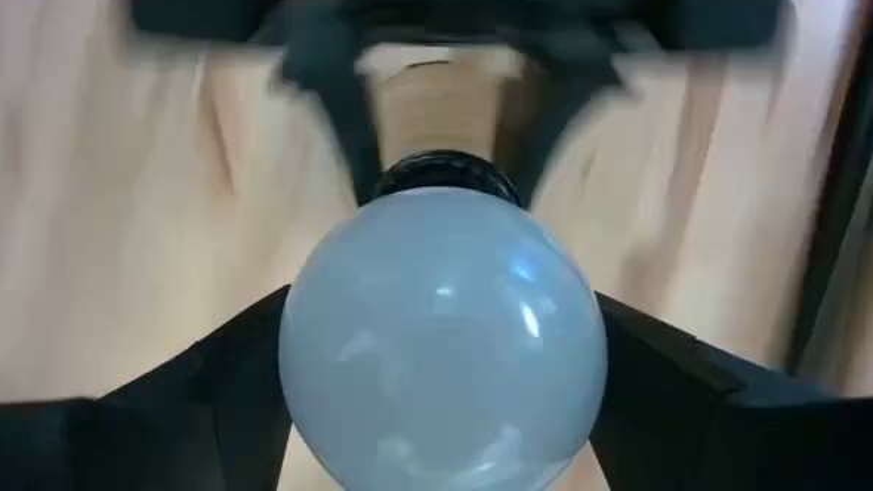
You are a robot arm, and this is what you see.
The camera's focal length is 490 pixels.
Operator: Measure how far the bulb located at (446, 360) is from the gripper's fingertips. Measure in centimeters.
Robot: 3cm
